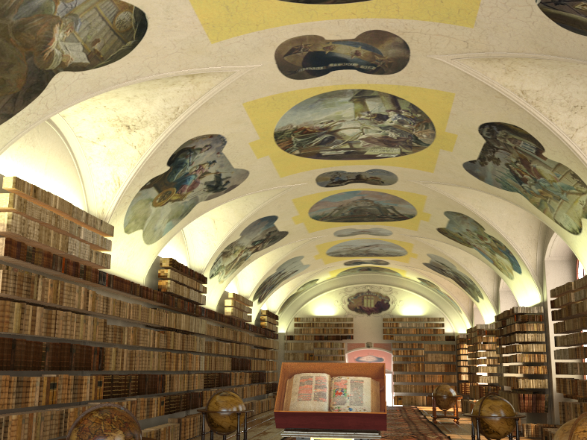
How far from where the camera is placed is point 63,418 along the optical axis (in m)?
11.5

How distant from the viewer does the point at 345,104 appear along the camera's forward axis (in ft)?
47.0

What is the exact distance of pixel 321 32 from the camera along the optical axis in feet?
37.1

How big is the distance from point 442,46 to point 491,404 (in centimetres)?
737

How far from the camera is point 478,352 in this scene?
90.1ft

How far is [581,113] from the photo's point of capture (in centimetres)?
1225

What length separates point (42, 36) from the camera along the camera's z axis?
9.09m

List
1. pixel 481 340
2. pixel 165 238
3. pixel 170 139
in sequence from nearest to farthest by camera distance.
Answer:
pixel 170 139, pixel 165 238, pixel 481 340

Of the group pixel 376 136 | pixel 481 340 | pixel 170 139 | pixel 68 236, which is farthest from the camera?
pixel 481 340

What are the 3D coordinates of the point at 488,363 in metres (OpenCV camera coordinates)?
(8.09, 5.95, 27.31)

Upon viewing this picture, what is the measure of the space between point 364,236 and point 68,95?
19260mm

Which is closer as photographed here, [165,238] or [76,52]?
[76,52]

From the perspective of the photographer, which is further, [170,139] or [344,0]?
[170,139]

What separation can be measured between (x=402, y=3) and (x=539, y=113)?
3.82m

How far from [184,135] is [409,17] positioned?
540 cm

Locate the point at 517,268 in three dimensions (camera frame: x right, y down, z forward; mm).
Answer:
(7289, 1596, 21607)

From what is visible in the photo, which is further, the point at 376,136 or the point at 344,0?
the point at 376,136

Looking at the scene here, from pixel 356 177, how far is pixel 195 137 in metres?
6.83

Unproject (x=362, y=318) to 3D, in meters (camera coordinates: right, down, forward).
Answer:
(4.01, 5.68, 38.18)

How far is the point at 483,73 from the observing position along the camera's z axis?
11.9m

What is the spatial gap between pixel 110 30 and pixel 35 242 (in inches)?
144

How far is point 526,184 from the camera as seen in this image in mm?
15685

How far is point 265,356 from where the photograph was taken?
32.3 m
